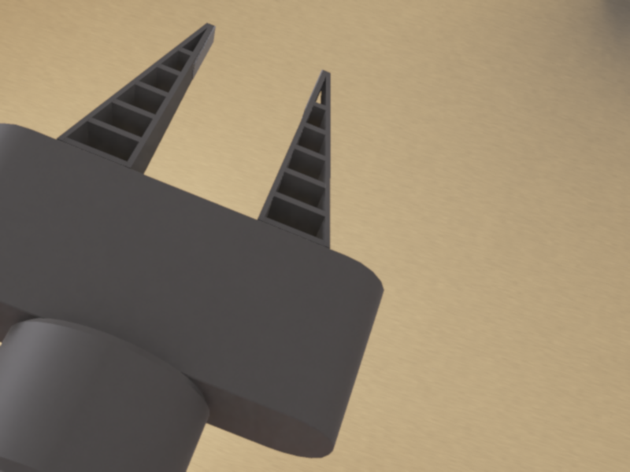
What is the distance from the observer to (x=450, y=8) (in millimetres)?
1660

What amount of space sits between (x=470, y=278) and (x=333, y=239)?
0.855 feet

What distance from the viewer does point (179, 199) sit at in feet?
0.930

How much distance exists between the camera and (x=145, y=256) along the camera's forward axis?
271mm

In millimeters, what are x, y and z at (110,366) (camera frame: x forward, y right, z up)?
(238, -61, -39)

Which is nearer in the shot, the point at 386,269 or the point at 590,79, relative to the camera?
the point at 386,269

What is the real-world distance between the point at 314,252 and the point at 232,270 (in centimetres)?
3.0

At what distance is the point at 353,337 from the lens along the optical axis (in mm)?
278

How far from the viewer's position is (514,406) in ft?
4.534

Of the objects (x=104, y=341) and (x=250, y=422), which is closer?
(x=104, y=341)

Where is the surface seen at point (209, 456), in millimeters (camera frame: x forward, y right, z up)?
(1321, -174, -367)

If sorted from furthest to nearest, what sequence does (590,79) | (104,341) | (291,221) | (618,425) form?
(590,79)
(618,425)
(291,221)
(104,341)

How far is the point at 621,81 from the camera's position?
1625 mm

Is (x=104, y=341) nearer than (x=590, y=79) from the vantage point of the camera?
Yes

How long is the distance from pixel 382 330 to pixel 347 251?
0.158 meters

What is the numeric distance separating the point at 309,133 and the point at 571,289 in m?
1.235

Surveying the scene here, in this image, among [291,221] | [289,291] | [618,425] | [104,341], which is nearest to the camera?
[104,341]

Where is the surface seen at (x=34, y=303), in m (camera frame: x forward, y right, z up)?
(0.256, -0.090, -0.022)

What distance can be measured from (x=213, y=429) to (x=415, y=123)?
2.280 ft

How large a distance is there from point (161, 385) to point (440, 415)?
3.884 ft

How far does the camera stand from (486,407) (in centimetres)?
137.8

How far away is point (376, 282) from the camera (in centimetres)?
29.2

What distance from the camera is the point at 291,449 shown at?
288mm
